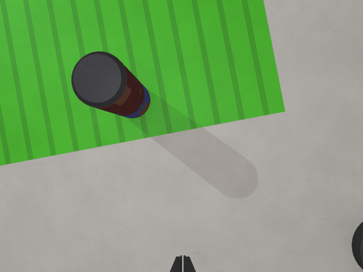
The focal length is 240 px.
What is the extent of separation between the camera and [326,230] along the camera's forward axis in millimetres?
344

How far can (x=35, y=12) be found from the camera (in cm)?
36.5

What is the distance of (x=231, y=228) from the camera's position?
0.35 metres

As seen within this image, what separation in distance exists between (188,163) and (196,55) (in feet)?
0.52

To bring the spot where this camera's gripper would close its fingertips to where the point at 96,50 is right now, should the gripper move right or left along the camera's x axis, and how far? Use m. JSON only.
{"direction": "left", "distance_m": 0.128}

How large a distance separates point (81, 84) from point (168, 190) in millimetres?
196

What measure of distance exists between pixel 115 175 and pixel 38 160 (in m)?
0.12

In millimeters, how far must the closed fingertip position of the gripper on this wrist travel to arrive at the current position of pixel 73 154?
282

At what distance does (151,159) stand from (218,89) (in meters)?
0.14

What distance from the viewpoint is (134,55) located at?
358mm

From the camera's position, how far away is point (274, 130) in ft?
1.14

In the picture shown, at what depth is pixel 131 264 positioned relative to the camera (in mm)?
356

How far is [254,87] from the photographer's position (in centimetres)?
35.0

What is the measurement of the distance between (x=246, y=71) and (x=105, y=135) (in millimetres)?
227

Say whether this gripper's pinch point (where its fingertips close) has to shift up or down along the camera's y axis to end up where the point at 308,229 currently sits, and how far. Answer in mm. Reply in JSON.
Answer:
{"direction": "down", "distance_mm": 61}

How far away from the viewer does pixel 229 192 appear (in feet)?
1.15

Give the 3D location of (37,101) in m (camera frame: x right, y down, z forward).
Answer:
(-0.217, -0.051, 0.364)

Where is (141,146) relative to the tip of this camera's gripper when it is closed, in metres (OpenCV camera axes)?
(-0.059, -0.056, 0.222)

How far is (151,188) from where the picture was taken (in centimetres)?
35.6

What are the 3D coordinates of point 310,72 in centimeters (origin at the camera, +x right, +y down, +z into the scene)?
(18.4, -9.0, 34.6)

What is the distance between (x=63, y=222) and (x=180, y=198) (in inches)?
6.99

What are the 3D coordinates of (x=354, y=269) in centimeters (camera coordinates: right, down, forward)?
(24.4, 18.9, 34.1)
